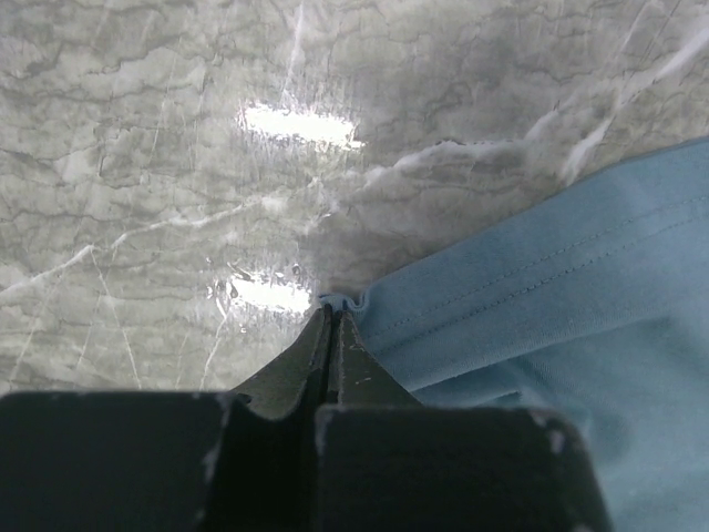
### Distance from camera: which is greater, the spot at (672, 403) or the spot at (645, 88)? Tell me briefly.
The spot at (672, 403).

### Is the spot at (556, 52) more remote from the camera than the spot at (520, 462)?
Yep.

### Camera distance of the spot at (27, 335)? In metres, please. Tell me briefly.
Close to 0.174 metres.

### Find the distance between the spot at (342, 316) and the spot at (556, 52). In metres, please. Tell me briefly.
Looks like 0.102 metres.

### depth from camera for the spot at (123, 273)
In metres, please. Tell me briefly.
Somewhere near 0.162 metres.

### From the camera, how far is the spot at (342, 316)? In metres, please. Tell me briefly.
Roughly 0.137 metres from the viewpoint.

